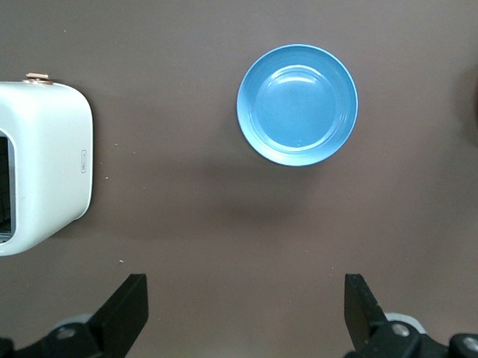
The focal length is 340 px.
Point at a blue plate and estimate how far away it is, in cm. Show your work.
Pixel: (296, 101)
Endpoints: (297, 45), (297, 166)
Apparent span = 166 − 45 = 121 px
Real span ≈ 19.7 cm
Depth = focal length × real span ÷ apparent span = 340 × 19.7 ÷ 121 = 55.4 cm
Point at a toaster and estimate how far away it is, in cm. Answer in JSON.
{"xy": [39, 116], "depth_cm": 42.0}
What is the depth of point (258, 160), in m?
0.59
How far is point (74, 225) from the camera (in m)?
0.59
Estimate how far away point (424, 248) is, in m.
0.63
